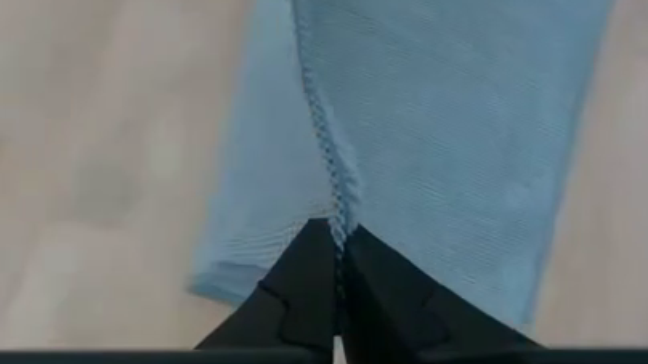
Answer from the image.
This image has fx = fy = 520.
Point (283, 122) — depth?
The camera is separated from point (283, 122) by 242 millimeters.
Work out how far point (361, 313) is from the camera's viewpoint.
From the viewpoint of this photo, point (361, 313) is 82 millimeters away.
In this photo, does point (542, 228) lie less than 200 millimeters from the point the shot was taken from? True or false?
False
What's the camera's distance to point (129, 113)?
Seen from the camera, point (129, 113) lies at a depth of 230 millimeters.
